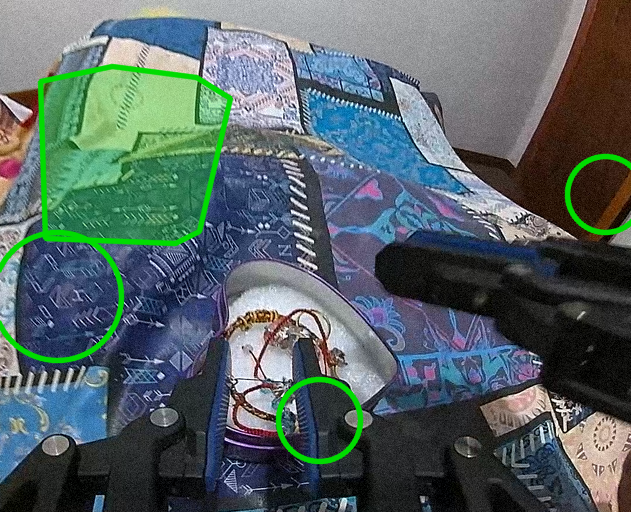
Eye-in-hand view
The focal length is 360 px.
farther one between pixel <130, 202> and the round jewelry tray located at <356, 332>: pixel <130, 202>
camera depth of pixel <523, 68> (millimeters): 1589
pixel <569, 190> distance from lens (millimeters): 1640
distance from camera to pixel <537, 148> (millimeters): 1832
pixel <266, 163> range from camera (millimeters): 281
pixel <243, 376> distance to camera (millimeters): 155
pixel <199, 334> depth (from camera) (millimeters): 187
